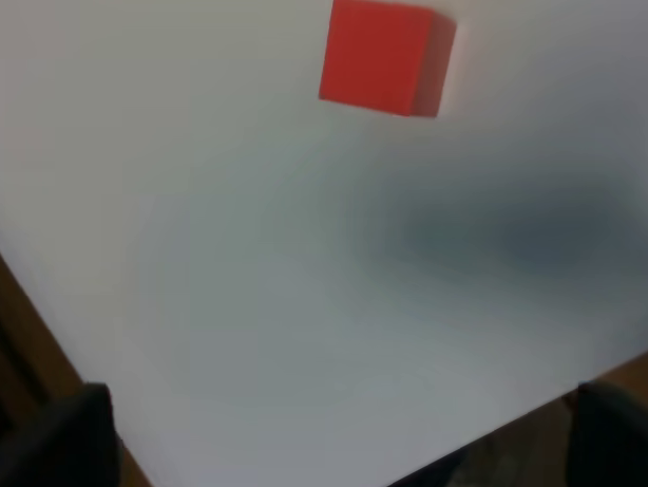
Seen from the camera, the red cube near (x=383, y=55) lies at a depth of 23.1 centimeters.
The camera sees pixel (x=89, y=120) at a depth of 34.3 centimeters.
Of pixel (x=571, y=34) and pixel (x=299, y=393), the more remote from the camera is pixel (x=299, y=393).
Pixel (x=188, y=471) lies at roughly 35.3 centimeters from the camera.
